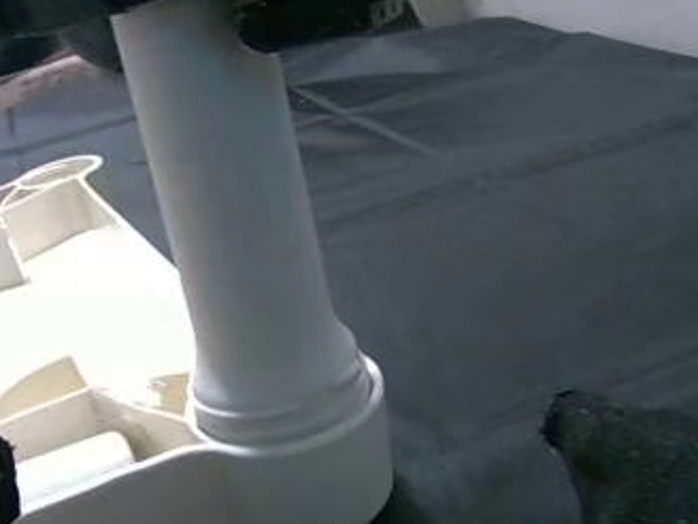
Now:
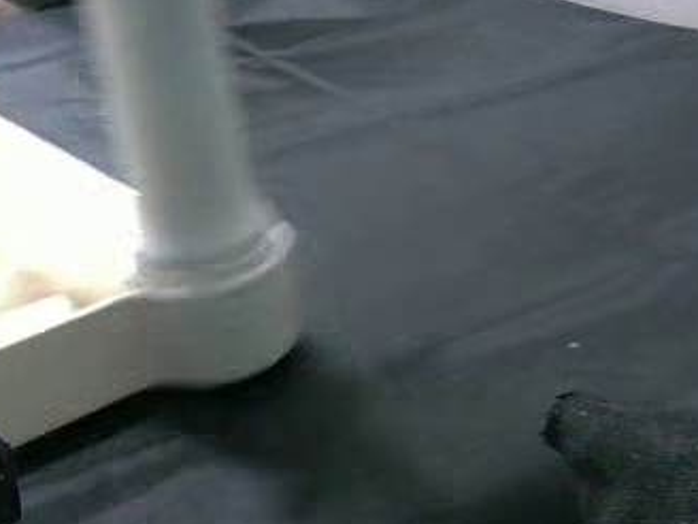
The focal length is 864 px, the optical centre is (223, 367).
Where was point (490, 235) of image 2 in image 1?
[586, 299]
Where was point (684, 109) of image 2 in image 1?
out of view
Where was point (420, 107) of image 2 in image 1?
[506, 164]
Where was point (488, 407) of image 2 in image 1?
hidden
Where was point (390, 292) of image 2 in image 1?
[483, 361]
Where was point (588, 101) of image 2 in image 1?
[683, 154]
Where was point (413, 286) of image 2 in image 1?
[507, 354]
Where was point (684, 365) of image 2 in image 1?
out of view
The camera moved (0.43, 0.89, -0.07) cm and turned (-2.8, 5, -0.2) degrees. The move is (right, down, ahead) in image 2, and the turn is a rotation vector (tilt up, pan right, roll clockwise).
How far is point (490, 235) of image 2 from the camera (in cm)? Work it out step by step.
Same point in image 1: (586, 299)
Lens distortion: small
With the camera's turn undone = (586, 299) rotated by (2.8, -5, 0.2) degrees = (502, 260)
Shift in y = 260 - 235 = 25 px
Pixels from centre = 260 - 367 = -107 px
Depth = (focal length * move down - pixels from centre * move ahead) / shift = (864 * 0.89 - (-107) * (-0.07)) / 25 = (768.96 - 7.49) / 25 = 761.47 / 25 = 30.5 cm
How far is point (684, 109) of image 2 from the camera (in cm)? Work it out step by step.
Same point in image 1: out of view, so can't triangulate
Depth: about 37.9 cm
